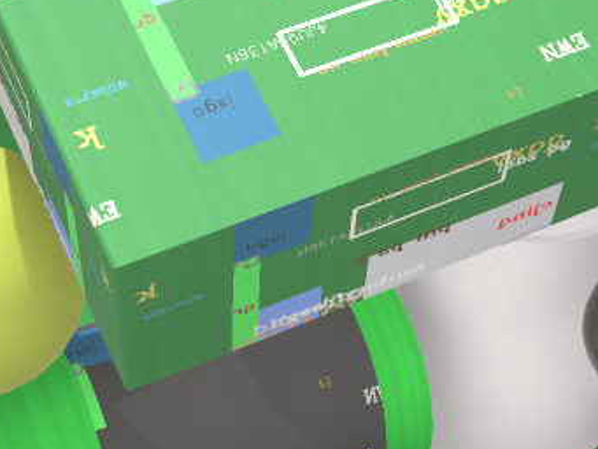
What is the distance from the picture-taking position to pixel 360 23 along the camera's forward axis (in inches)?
15.62

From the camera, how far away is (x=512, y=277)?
0.487m

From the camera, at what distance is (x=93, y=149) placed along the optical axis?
376mm

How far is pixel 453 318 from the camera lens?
0.504m

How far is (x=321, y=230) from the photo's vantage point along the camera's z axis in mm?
388
